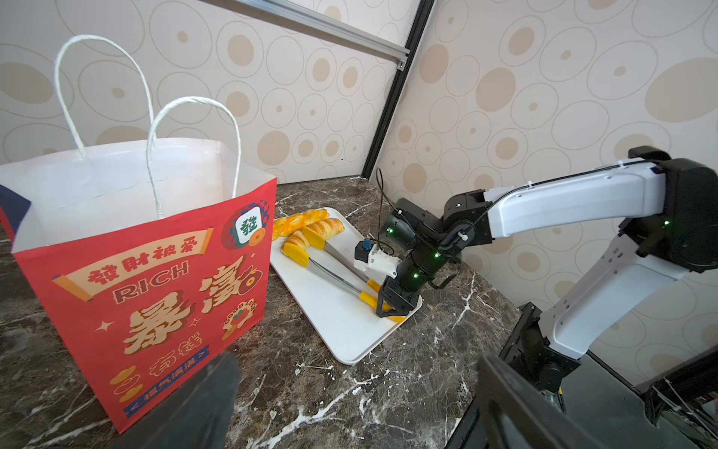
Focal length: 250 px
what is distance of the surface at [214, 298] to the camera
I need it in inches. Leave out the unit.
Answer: 12.1
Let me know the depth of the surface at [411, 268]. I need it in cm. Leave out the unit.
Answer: 45.0
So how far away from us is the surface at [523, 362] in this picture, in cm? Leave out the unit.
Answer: 50.1
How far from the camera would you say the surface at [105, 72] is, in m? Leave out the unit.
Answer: 0.451
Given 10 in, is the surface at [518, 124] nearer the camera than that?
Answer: no
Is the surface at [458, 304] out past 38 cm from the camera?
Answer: yes
